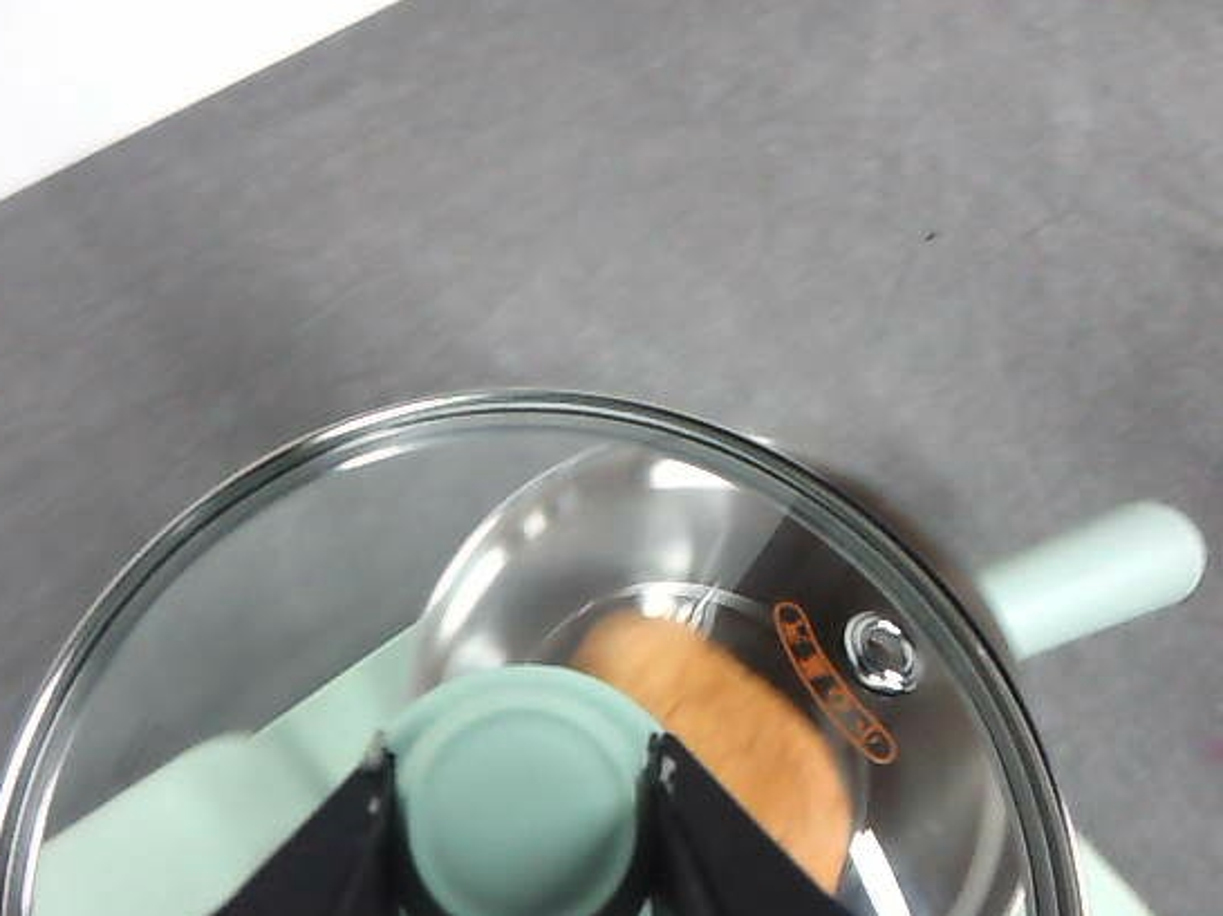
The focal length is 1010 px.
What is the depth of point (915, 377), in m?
0.46
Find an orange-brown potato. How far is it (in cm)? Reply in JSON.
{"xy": [742, 735], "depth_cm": 17.1}
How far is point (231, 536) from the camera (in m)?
0.17
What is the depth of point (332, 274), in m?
0.48
